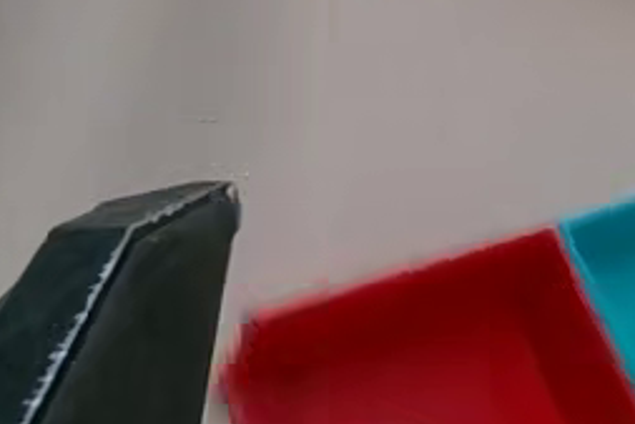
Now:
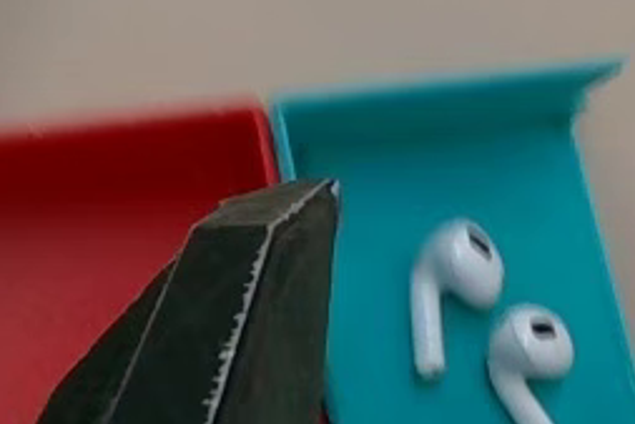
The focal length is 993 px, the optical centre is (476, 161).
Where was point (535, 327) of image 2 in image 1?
out of view
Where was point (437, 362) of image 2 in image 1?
out of view
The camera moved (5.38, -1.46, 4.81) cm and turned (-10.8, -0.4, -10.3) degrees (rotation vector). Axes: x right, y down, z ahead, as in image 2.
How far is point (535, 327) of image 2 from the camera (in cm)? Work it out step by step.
In image 1: out of view, so can't triangulate
Depth by eye ~ 19.7 cm
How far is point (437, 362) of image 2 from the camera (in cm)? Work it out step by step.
In image 1: out of view, so can't triangulate
Depth by eye ~ 18.7 cm
